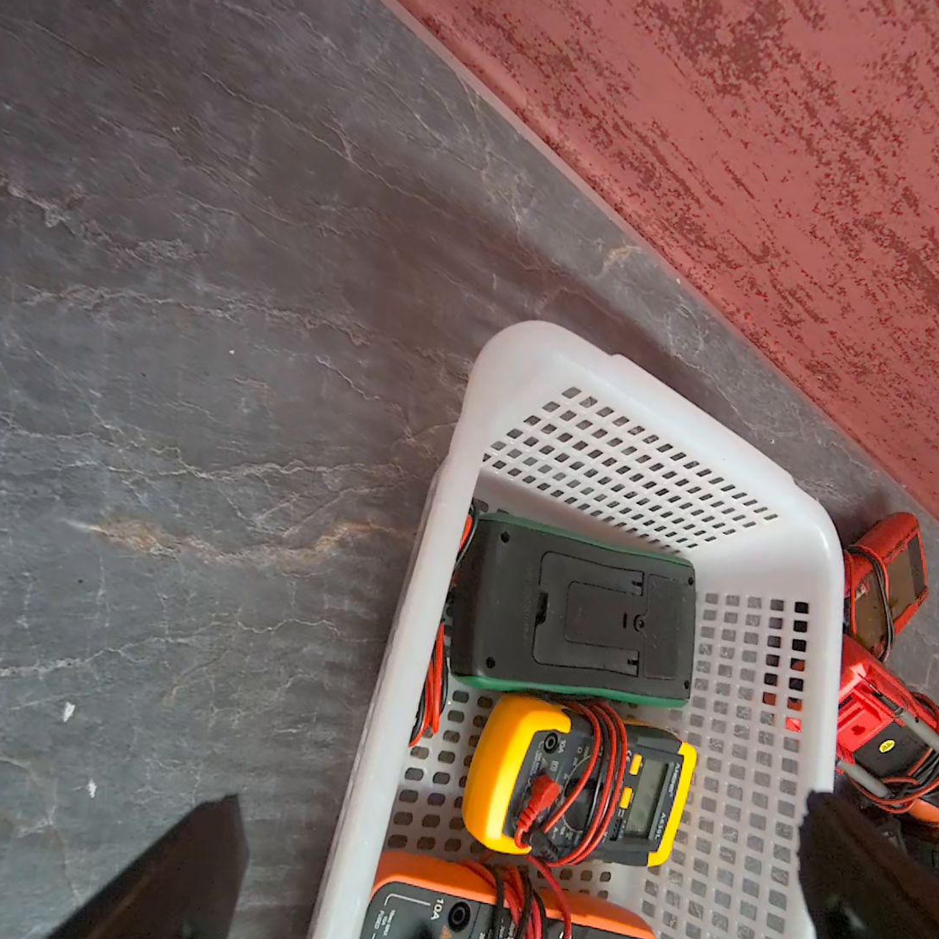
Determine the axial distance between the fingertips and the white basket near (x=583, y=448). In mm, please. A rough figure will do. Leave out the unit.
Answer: 196
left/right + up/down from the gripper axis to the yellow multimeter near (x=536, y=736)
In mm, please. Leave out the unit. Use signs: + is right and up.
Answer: (9, -126)
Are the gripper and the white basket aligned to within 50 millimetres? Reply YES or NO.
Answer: YES
